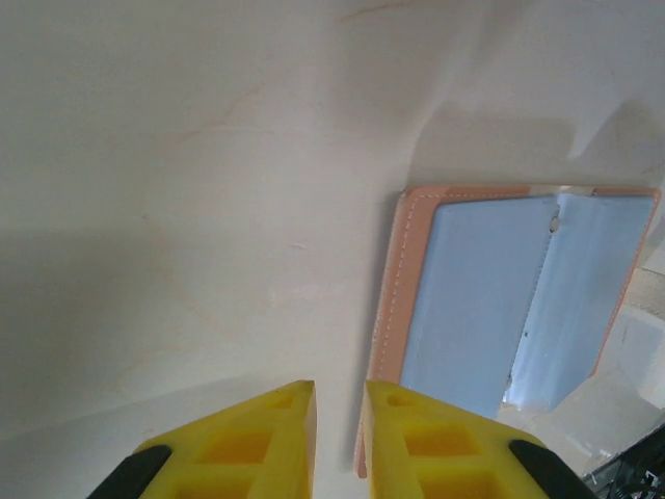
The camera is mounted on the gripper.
The flat tan-pink leather-like card holder seen at [488, 312] closer than 4 in to the lens?
no
What is the Euclidean distance between the flat tan-pink leather-like card holder seen at [488, 312] and pixel [367, 169]? Measure in inches.
3 in
what's the real distance pixel [255, 306] to pixel [336, 458]
Measure in inches.
3 in
Given pixel [256, 172] and pixel [336, 458], return the one farther from the camera.
pixel [336, 458]
Identify whichever of pixel [603, 37] and pixel [255, 306] lies farther from the camera.
pixel [603, 37]
Distance of pixel [486, 379] from the lens? Measure in inches.
6 in
between pixel [239, 453] and pixel [367, 169] which is further from camera
pixel [367, 169]
